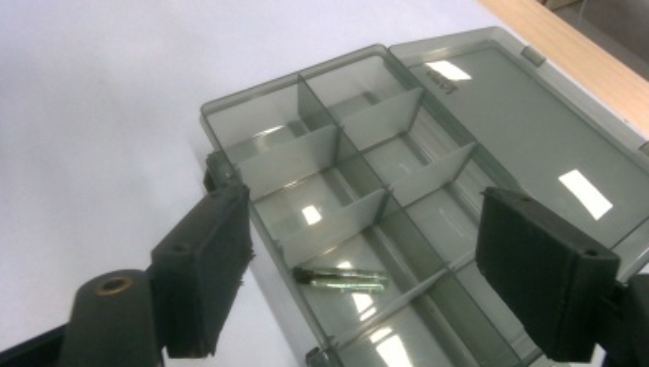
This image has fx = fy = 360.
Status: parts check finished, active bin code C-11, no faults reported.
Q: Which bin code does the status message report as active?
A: C-11
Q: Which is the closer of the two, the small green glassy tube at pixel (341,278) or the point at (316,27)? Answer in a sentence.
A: It looks like the small green glassy tube at pixel (341,278) is nearer.
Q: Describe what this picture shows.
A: Two black gripper fingers are over an open, see-through grey divided box on a white surface, with a small shiny greenish item in one of its sections.
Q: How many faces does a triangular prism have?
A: Five faces
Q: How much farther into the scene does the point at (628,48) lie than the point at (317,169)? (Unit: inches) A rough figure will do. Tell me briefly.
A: Estimated 44 inches.
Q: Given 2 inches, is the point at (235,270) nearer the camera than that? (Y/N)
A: N
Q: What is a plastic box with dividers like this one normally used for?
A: It is used for storing and sorting small items.
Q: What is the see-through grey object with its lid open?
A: A plastic compartment box
